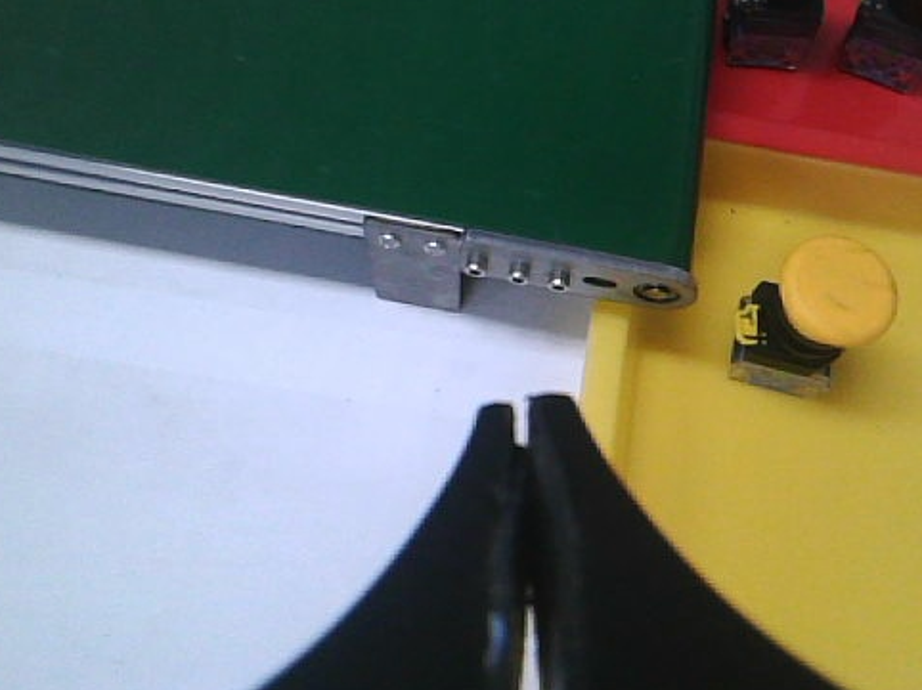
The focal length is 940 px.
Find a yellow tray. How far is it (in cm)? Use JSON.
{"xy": [921, 526], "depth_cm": 34.4}
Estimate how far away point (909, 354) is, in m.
0.373
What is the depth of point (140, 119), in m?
0.318
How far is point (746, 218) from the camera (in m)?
0.397
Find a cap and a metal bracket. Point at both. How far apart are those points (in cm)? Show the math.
Cap: at (836, 285), depth ≈ 30.2 cm
Metal bracket: at (416, 257), depth ≈ 32.8 cm
Offset in the image plane ≈ 13.8 cm
Depth offset = 32.8 − 30.2 = 2.6 cm
Distance = √(offset in the image plane² + depth offset²) = √(13.8² + 2.6²) = 14.0 cm
